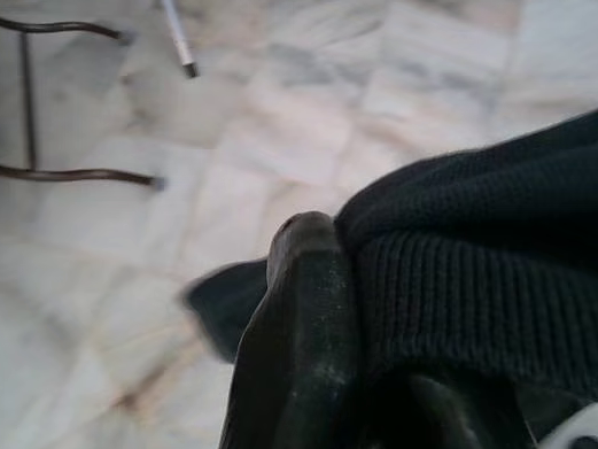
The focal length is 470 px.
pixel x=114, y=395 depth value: 31.1 inches
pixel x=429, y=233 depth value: 2.5 inches
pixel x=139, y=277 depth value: 33.5 inches
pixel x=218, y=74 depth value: 39.7 inches
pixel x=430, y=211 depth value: 2.5 inches
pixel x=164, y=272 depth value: 33.4 inches
